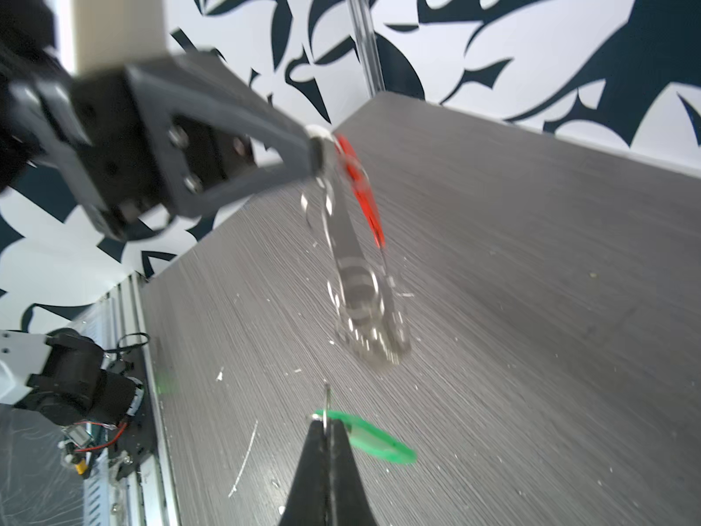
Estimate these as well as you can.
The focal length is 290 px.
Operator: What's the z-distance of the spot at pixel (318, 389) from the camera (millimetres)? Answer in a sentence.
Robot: The range from the camera to the spot at pixel (318, 389) is 368 millimetres.
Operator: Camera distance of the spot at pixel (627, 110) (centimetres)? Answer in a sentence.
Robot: The camera sees the spot at pixel (627, 110) at a depth of 42.6 centimetres.
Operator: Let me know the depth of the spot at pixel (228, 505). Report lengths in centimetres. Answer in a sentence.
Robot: Seen from the camera, the spot at pixel (228, 505) lies at a depth of 32.3 centimetres.
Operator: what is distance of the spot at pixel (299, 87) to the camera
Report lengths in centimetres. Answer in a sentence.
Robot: From the viewpoint of this photo, the spot at pixel (299, 87) is 67.6 centimetres away.
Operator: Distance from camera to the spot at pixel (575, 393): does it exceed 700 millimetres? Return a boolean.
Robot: False
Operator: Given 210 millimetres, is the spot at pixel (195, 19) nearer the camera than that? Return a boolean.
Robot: False
